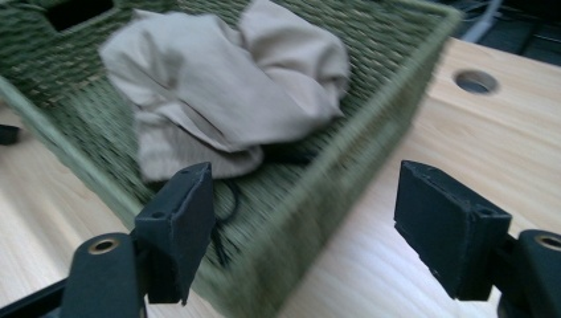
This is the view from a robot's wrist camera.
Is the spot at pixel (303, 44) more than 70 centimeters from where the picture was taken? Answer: no
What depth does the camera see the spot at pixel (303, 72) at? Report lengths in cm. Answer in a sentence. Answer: Seen from the camera, the spot at pixel (303, 72) lies at a depth of 26.8 centimeters.
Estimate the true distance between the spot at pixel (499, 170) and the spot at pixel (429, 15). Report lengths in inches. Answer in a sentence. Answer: A string stretched from the spot at pixel (499, 170) to the spot at pixel (429, 15) would measure 6.2 inches.
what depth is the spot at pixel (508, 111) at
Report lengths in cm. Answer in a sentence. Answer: In this image, the depth of the spot at pixel (508, 111) is roughly 31.3 centimeters.
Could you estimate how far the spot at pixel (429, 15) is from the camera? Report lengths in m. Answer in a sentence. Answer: The distance from the camera to the spot at pixel (429, 15) is 0.233 meters.
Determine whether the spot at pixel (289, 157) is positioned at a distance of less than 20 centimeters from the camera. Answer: no
